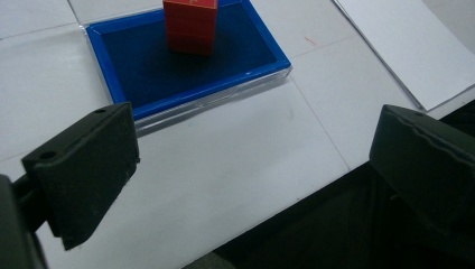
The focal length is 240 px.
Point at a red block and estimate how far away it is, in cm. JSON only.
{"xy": [191, 14], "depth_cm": 15.5}
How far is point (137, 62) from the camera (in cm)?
17.3
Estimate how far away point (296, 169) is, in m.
0.18
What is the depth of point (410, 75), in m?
0.23
